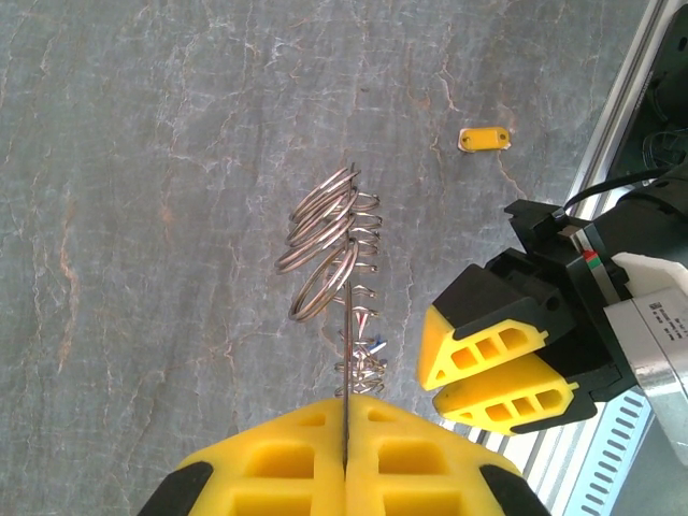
Q1. For point (x=228, y=453) and point (x=186, y=283), which is farther from the camera?
A1. point (x=186, y=283)

Q2. Give me the depth of point (x=45, y=303). (in millimeters) Number only.
A2. 420

Q3. Compute the depth of point (x=372, y=331) in camera coordinates. (in millimeters) Number only.
A3. 412

Q4. Camera distance of point (x=234, y=429) in millimeters? Number only.
A4. 407

Q5. Please compute the straight-line distance between point (x=372, y=331) and point (x=122, y=399). (in millimeters) Number only.
A5. 254

Q6. What is the distance between the camera and point (x=46, y=272) in millimeters? Number only.
A6. 423

